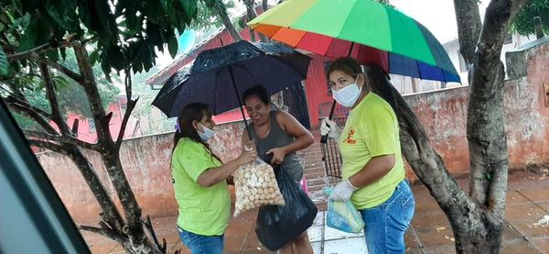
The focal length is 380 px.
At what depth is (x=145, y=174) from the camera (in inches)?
240

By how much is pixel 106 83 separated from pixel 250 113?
1312cm

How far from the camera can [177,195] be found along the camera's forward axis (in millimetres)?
2393

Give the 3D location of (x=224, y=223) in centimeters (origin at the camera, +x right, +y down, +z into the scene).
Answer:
(-31, 60, 240)

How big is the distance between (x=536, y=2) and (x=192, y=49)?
918 centimetres

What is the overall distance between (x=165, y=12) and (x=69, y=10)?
0.92 ft

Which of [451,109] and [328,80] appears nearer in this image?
[328,80]

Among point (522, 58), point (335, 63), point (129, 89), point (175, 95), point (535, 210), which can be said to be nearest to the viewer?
point (129, 89)

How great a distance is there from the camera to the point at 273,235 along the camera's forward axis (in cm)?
258

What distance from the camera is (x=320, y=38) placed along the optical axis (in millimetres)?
2914

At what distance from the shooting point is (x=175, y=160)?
2.33 meters

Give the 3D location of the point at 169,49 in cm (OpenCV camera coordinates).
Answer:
(-45, -33, 162)

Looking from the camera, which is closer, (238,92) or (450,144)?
(238,92)

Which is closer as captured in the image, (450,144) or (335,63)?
(335,63)

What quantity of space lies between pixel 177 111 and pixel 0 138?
244 cm

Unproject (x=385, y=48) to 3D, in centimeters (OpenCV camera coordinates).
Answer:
(49, -35, 168)

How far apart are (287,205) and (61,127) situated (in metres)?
1.42

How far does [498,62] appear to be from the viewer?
87.7 inches

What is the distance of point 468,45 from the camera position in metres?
2.65

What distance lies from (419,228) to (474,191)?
1886mm

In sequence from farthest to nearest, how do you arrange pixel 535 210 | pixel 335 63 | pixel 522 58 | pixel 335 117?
pixel 335 117 > pixel 522 58 > pixel 535 210 > pixel 335 63

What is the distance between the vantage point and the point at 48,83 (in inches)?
70.0

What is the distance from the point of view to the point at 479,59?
7.38 feet
